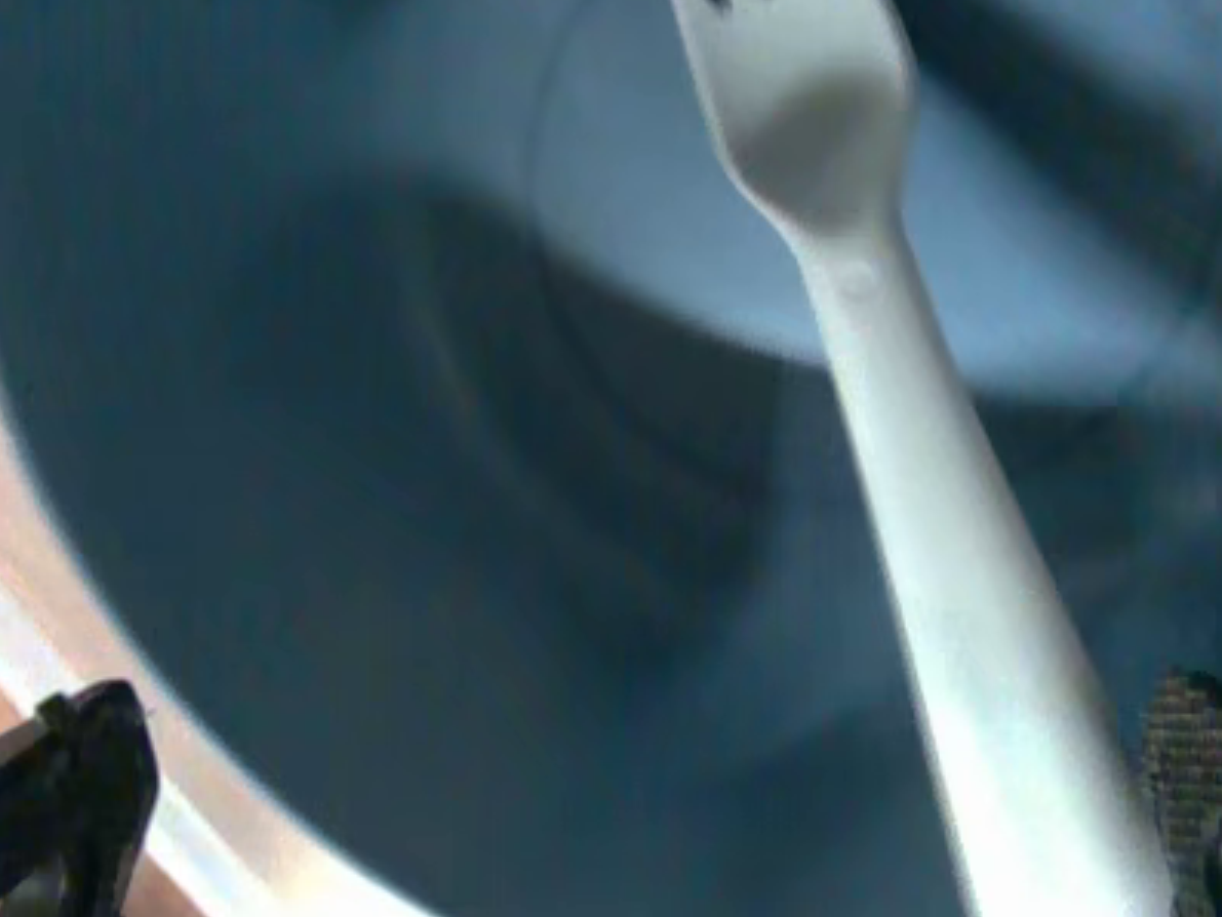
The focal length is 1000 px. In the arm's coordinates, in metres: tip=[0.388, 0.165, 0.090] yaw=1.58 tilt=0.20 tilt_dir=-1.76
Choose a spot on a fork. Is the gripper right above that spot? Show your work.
Fork: pixel (798, 56)
Spot straight below the gripper: (702, 431)
Error right in the picture ≈ 0.011 m
Error up in the picture ≈ 0.058 m
Picture right, in the arm's axes = (cos(yaw), sin(yaw)) = (cos(1.58), sin(1.58)) = (-0.009, 1.000)
Picture up, in the arm's axes = (-sin(yaw), cos(yaw)) = (-1.000, -0.009)
Move = error right × picture right + error up × picture up = 0.011 × (-0.009, 1.000) + 0.058 × (-1.000, -0.009) = (-0.058, 0.010) m
Target = tip + move = (0.388, 0.165) + (-0.058, 0.010) = (0.330, 0.175) m
Distance to move = √((-0.058)² + 0.010²) = 0.059 m
Lined up (within 0.02 m)? 0.059 ≥ 0.02, so no
